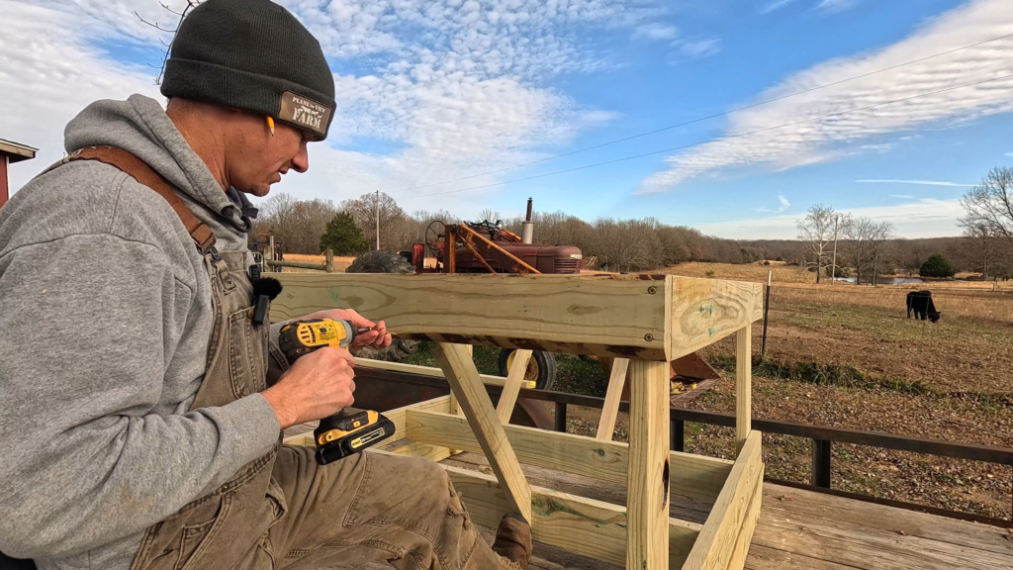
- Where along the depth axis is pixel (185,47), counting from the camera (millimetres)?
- approximately 880 millimetres
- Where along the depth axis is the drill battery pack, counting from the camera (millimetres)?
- approximately 999 millimetres
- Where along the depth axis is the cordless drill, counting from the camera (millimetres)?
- approximately 1014 millimetres
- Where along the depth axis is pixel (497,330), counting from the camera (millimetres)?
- approximately 1087 millimetres
